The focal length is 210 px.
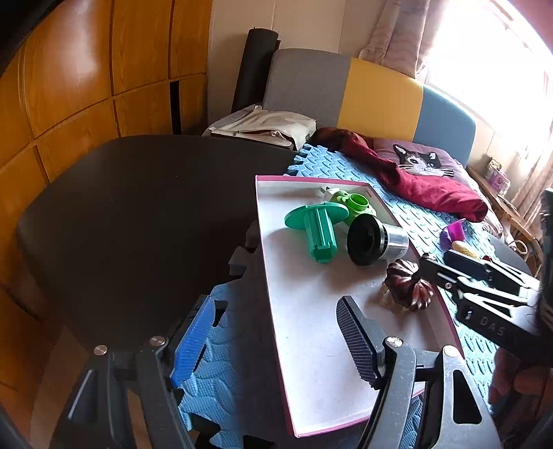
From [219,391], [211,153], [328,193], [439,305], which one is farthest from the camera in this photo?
[211,153]

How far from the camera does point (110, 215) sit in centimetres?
27.3

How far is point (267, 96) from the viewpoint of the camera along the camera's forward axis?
0.873m

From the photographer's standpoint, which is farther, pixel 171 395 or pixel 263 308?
pixel 263 308

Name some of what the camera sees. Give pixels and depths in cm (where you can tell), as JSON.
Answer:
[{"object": "teal spool", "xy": [320, 229], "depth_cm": 21.8}, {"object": "light green cap", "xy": [356, 203], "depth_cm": 24.7}, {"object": "dark table", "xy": [138, 214], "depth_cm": 27.7}, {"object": "pink-rimmed white box", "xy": [263, 241]}]

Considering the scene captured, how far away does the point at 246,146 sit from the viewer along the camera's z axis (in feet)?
1.521

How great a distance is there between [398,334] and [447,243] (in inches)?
9.62

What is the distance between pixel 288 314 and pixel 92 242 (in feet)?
0.968

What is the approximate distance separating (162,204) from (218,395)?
27.5 cm

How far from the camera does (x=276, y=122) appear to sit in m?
0.638

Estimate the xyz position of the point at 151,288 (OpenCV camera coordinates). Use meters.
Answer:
(-0.133, 0.051, 0.198)

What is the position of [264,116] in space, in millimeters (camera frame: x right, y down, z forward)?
(-37, -470, 704)

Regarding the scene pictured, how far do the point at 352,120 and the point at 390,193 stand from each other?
659 mm

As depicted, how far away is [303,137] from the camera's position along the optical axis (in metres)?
0.636

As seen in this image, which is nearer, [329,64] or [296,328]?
[296,328]

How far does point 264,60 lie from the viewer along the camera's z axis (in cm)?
80.1

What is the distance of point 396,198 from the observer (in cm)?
36.7

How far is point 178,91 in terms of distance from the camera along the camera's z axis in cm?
85.8
